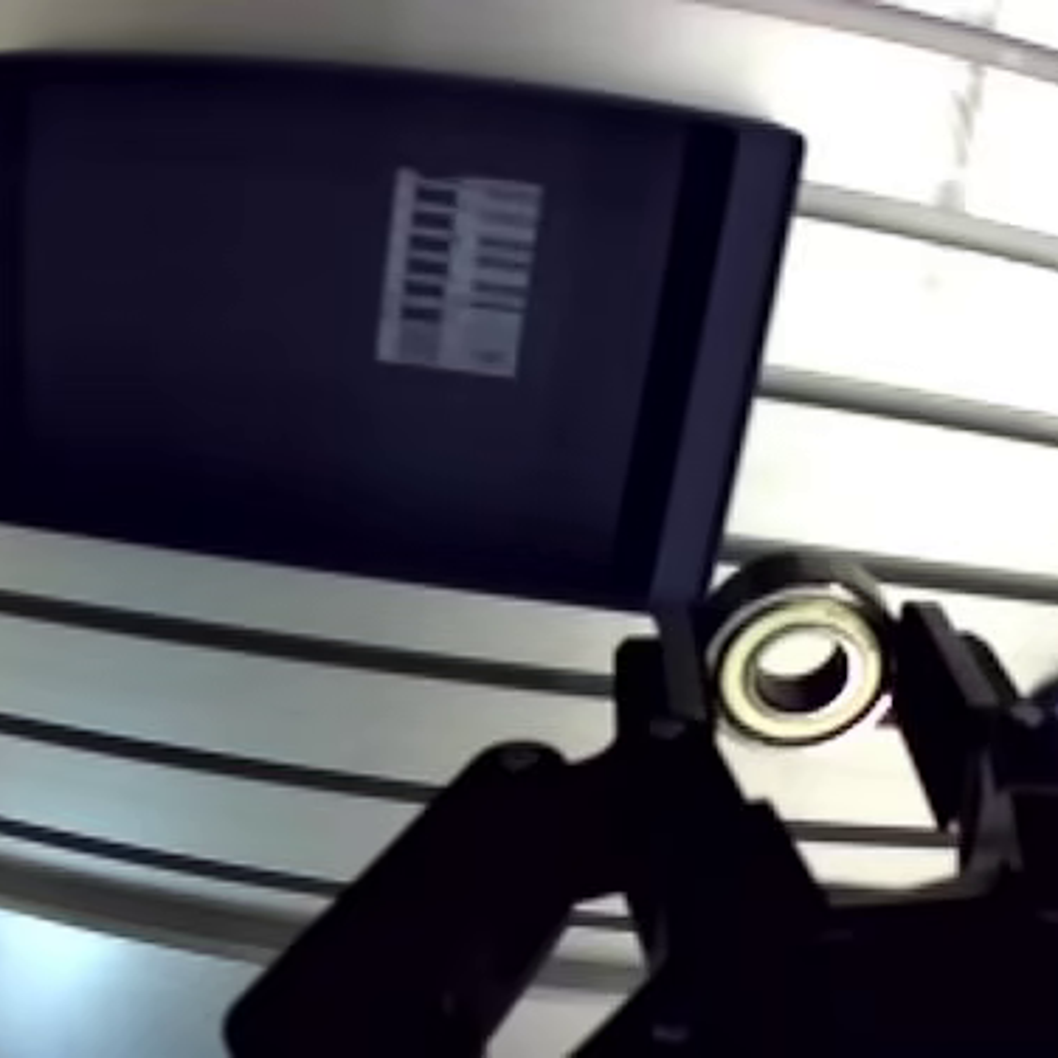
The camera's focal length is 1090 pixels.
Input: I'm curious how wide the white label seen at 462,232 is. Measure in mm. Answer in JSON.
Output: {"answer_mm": 36}
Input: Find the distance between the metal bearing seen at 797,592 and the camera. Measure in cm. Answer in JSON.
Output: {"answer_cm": 17.1}
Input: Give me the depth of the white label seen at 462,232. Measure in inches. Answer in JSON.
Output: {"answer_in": 10.1}
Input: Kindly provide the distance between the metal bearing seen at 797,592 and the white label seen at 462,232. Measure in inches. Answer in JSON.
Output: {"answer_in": 5.4}
